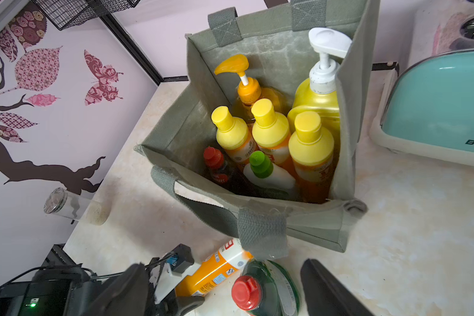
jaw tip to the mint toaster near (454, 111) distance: 38.2 cm
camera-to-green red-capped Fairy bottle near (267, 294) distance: 24.1 cm
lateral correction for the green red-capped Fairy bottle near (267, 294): right
